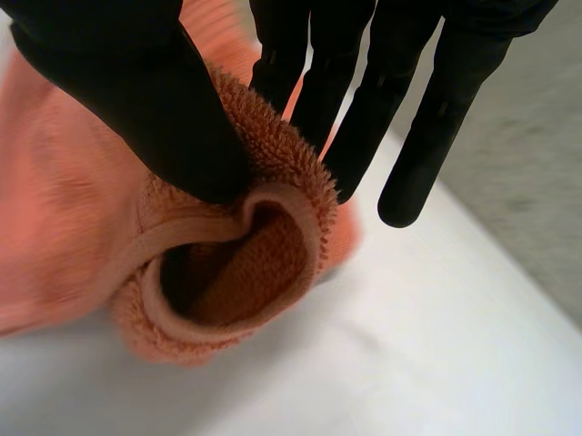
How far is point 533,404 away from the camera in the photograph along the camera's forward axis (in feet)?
0.996

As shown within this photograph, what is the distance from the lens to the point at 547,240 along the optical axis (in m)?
0.563

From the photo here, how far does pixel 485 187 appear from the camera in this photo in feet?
2.021

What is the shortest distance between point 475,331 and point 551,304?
342 mm

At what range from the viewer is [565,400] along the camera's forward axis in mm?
345

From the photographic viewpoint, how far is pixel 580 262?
54.1cm

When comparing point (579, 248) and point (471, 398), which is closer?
point (471, 398)

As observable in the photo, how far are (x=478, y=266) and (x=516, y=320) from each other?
7.7cm

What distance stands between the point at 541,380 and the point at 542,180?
0.340 m

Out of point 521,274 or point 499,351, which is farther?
point 521,274

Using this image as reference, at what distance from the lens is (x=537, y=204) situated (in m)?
0.566

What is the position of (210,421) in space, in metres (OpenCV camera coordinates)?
(-0.036, 0.096, 0.166)

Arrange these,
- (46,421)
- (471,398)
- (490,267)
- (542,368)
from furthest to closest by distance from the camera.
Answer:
(490,267)
(542,368)
(471,398)
(46,421)

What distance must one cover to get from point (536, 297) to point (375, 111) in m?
0.569

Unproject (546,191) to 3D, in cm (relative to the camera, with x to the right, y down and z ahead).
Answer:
(40.5, -3.7, 55.6)

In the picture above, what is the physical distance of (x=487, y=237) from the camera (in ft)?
2.001

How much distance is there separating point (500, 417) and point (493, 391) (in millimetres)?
20

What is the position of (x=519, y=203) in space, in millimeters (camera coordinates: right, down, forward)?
(381, -20, 583)

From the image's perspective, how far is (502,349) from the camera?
339 mm

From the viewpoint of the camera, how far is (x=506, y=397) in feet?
0.938

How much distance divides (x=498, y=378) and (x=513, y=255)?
1.192 feet

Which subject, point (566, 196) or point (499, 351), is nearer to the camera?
point (499, 351)

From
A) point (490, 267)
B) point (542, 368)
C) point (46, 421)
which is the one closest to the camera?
point (46, 421)
